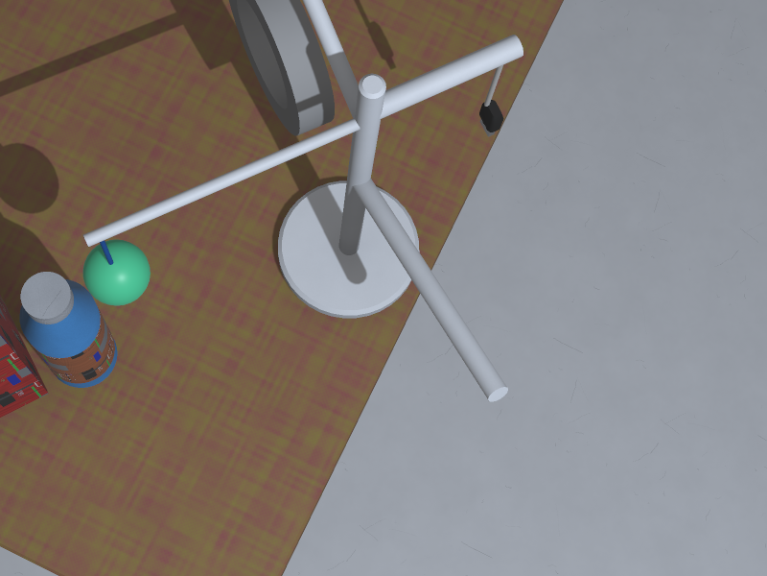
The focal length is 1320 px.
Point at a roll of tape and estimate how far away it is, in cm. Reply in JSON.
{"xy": [291, 60], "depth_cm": 78.2}
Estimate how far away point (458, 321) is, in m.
0.771
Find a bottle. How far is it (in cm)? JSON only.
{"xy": [67, 329], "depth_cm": 82.8}
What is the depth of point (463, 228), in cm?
185.8
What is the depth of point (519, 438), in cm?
177.9
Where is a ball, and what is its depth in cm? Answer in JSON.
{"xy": [118, 275], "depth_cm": 76.8}
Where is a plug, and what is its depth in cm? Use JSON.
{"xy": [491, 117], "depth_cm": 83.0}
